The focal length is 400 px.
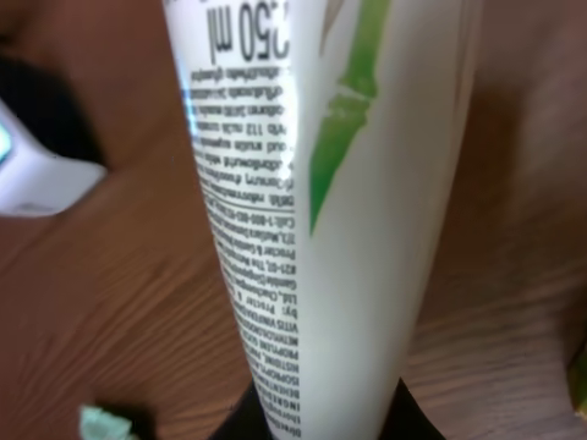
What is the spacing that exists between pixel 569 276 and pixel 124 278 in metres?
0.341

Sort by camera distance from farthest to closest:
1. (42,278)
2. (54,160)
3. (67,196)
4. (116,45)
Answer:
1. (42,278)
2. (67,196)
3. (116,45)
4. (54,160)

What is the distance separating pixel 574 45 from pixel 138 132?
12.08 inches

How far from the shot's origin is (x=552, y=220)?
199mm

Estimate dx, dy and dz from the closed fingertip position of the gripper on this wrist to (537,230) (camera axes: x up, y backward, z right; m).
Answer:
(0.029, -0.108, 0.124)

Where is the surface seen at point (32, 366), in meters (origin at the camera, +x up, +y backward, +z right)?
(-0.159, -0.453, -0.282)

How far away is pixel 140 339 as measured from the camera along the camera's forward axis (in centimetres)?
36.5

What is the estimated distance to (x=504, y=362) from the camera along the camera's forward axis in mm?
218

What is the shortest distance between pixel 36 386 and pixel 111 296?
0.178 metres

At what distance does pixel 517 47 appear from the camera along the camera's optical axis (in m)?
0.198

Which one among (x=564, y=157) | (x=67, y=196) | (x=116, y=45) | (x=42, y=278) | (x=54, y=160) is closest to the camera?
(x=564, y=157)

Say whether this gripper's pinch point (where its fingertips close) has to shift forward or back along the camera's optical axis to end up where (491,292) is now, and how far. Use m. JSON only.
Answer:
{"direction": "forward", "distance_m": 0.123}

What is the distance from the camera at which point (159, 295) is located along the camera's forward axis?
34.7 centimetres

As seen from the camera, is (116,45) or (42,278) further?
(42,278)

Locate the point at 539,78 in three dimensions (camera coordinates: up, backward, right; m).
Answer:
(0.074, -0.195, 0.128)

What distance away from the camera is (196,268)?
32.3 cm

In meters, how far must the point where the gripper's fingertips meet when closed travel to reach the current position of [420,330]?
0.166

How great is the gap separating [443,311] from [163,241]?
0.743 feet

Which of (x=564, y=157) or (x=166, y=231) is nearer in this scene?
(x=564, y=157)

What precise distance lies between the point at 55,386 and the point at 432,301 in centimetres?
41.0

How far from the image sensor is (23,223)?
1.408 ft

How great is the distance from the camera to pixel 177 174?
321 mm

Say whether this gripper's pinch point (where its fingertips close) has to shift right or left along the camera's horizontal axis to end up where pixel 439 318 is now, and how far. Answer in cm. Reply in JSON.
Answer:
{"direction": "right", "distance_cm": 8.1}

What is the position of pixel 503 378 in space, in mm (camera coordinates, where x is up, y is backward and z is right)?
(-92, -220, 122)

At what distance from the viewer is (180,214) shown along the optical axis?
32.5cm

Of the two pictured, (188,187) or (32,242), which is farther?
(32,242)
